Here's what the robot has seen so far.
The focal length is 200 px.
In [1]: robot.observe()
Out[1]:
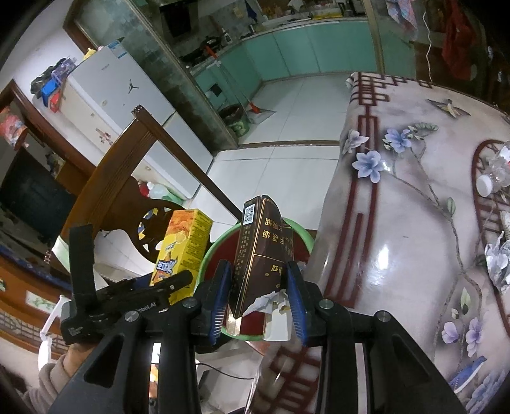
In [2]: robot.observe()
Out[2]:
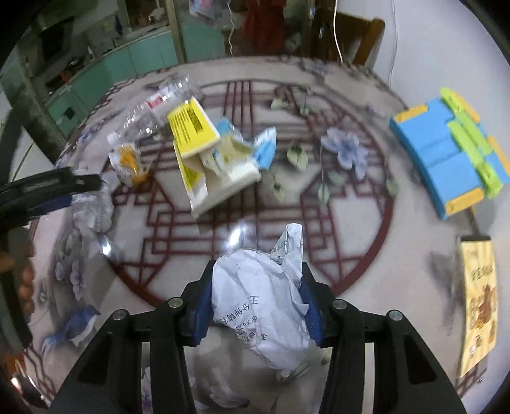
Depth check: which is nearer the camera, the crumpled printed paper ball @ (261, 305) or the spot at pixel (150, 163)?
crumpled printed paper ball @ (261, 305)

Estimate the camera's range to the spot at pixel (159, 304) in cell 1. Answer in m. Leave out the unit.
0.161

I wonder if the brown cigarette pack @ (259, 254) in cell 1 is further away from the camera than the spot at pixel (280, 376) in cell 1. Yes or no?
No.

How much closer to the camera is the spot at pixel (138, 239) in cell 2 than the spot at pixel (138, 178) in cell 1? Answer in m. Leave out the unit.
1.308

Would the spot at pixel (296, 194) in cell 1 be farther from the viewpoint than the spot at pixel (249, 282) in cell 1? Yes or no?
Yes.

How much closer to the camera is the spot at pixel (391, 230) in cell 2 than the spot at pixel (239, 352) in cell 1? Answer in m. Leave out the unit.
0.660

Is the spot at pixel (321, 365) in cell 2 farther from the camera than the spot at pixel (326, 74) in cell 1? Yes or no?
No.

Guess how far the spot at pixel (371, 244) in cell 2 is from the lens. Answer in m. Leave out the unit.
0.183

